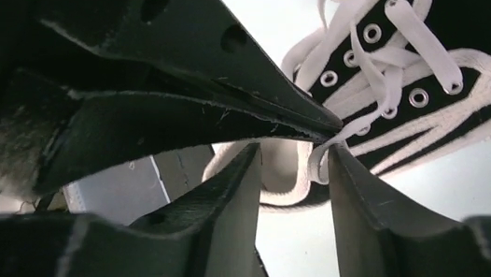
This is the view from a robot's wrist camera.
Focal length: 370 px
Input: distance gripper fingertips→the shoe at [459, 40]?
1: 0.143 meters
2: 0.051 meters
3: 0.238 meters
4: 0.085 meters
Output: 4
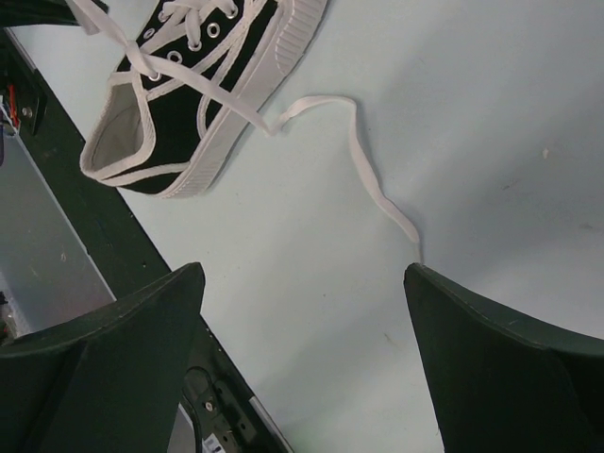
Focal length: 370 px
Input: distance gripper fingertips→the shoe at [162, 139]?
1: 0.155 meters
2: 0.094 meters
Output: 1
